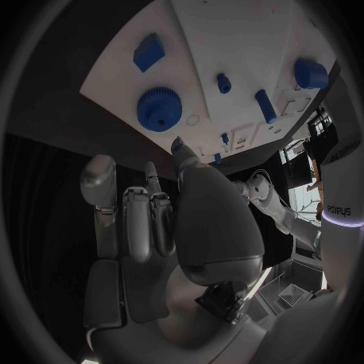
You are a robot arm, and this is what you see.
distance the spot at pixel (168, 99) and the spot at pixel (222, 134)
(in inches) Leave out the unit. 6.4
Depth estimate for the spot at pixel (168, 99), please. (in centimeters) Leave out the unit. 10.9
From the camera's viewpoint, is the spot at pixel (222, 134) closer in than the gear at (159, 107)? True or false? False.
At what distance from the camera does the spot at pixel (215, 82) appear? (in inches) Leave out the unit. 3.7
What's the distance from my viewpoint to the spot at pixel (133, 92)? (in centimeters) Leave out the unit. 9.9
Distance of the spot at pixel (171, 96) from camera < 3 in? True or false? False.
